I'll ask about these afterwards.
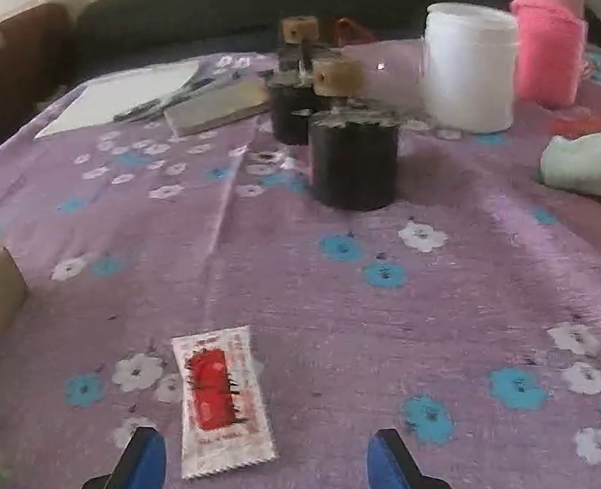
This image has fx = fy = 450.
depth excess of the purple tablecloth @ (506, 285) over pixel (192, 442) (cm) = 5
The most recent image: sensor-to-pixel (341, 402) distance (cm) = 18
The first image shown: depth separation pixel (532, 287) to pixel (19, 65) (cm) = 110
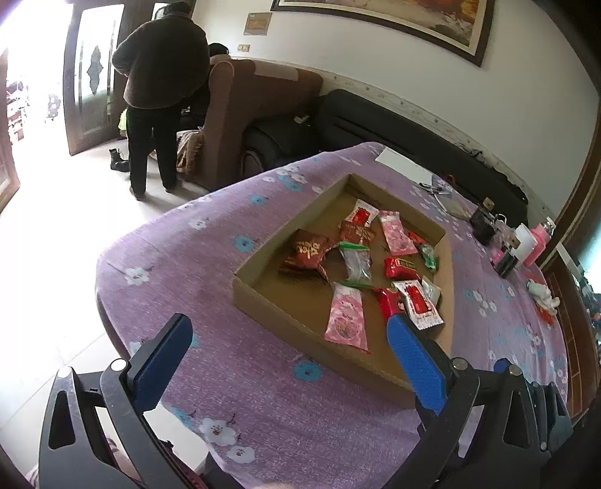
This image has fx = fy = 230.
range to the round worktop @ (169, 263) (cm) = 20
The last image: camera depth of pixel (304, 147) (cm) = 140
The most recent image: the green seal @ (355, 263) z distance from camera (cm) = 24
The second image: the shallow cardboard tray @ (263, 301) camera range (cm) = 16
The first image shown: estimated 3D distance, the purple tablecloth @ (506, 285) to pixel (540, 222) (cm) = 5
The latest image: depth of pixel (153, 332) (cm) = 15
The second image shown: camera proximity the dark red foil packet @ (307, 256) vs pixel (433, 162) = dark red foil packet @ (307, 256)
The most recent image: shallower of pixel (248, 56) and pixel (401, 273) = pixel (401, 273)
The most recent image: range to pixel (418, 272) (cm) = 29
